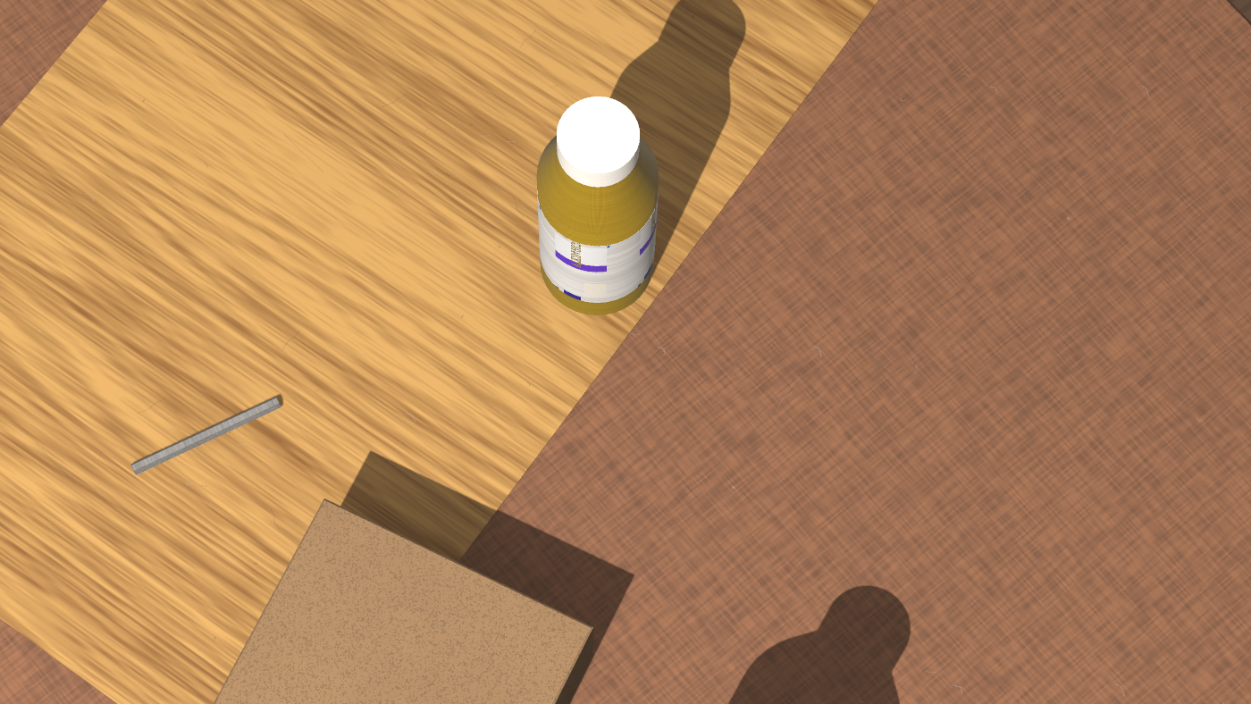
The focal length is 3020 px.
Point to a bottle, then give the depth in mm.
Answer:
(597, 208), 1104 mm

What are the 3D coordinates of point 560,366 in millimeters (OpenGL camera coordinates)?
(-26, -6, -1193)

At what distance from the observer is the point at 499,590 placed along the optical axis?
111.4 centimetres

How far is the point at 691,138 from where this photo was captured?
4.021 feet

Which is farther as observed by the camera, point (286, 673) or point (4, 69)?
point (4, 69)

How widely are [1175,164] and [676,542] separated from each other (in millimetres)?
258

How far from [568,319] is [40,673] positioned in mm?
247

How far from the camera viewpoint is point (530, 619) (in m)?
1.11

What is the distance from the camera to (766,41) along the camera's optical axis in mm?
1240

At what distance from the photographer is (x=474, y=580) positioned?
3.657 ft

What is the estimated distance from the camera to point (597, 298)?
1182mm

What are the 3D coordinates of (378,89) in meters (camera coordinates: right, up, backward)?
(-0.101, 0.107, -1.231)

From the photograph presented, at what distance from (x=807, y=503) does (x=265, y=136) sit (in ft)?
0.87

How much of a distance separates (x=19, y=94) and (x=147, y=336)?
0.12 meters

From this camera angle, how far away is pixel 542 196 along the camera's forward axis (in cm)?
111.7

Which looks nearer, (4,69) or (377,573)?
(377,573)

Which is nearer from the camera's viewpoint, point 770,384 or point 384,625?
point 384,625

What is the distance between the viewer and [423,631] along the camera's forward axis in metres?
1.11
